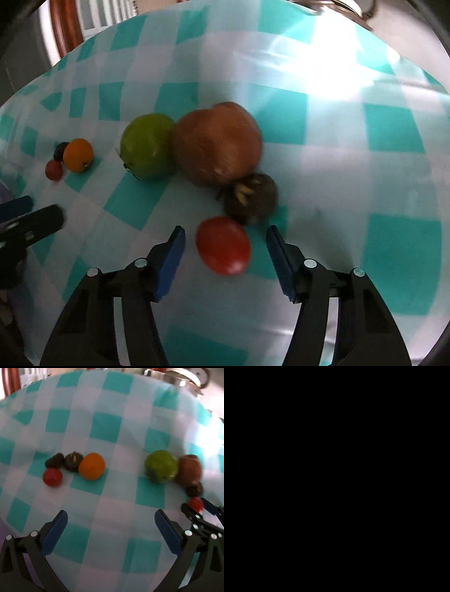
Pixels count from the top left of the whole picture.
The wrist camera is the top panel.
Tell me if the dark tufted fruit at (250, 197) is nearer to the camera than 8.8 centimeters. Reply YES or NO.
NO
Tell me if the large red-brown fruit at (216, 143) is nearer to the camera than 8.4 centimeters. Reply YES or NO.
NO
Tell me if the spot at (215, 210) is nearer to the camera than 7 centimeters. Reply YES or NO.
NO
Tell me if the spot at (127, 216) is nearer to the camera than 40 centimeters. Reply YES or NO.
YES
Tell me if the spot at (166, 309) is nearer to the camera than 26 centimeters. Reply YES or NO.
YES
